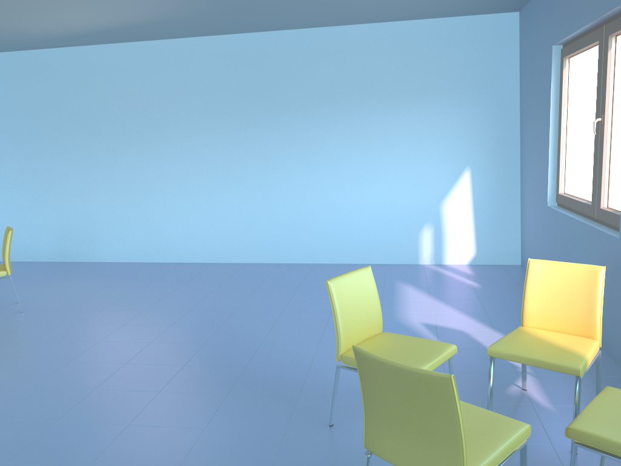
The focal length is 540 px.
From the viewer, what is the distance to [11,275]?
5938mm

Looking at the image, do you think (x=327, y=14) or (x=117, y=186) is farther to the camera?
(x=117, y=186)

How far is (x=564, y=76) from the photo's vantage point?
163 inches

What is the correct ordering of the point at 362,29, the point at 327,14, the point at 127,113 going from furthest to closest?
the point at 127,113 → the point at 362,29 → the point at 327,14

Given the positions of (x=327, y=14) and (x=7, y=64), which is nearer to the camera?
(x=327, y=14)

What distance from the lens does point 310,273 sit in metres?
5.44

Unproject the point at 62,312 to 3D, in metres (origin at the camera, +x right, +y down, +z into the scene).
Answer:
(-2.07, 0.67, 4.49)

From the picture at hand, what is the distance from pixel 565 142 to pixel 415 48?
199 centimetres

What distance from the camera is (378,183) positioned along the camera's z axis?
5634mm

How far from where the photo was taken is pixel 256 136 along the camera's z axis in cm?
583

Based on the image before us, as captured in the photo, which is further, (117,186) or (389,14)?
(117,186)

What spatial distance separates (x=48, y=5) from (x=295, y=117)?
8.15 ft

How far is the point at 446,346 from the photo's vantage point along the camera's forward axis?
2.43 m

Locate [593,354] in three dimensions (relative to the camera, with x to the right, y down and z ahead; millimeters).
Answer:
(1226, 524, 2331)

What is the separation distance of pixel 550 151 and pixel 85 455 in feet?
12.8

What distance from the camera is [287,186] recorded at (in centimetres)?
581

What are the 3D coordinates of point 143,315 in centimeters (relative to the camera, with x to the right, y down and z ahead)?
(-134, 66, 431)

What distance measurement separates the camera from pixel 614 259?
3062mm

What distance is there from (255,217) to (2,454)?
3809 mm

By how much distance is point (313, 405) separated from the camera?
8.96 ft

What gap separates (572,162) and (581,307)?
2233mm

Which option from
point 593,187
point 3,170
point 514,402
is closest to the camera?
point 514,402

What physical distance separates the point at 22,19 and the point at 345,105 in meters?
3.12
